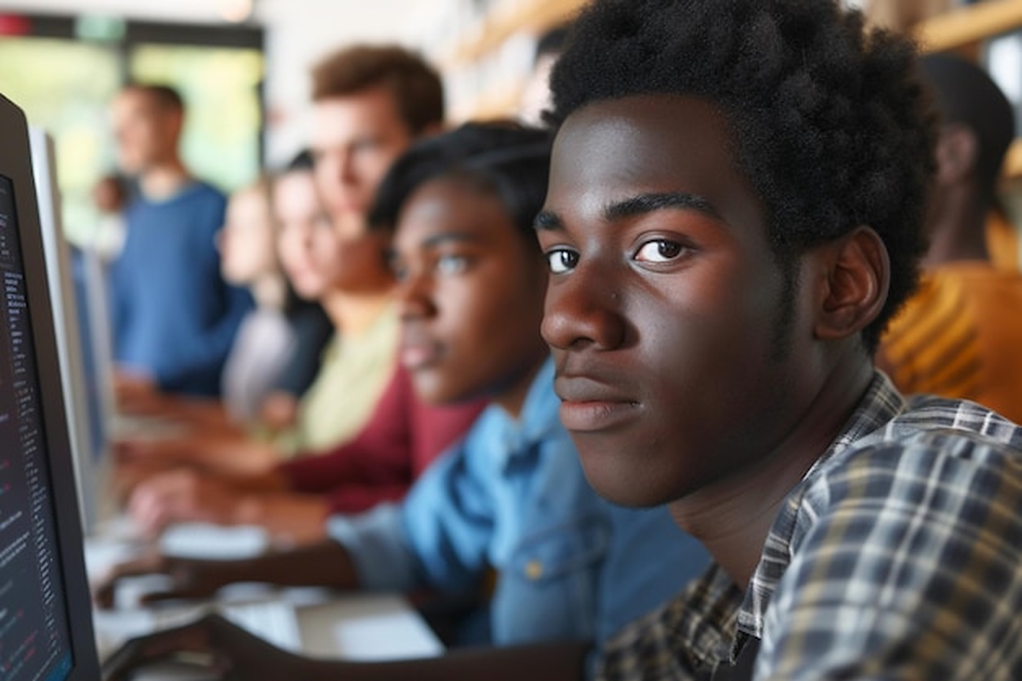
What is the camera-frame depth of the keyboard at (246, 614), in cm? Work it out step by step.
Edges: (160, 610), (300, 634)
Physical span across the view ≈ 17.3 cm
Apparent span = √((300 - 160)² + (634 - 610)²) = 142 px
Focal length ≈ 1060 px
Depth = focal length × physical span / apparent span = 1060 × 17.3 / 142 = 129.1 cm
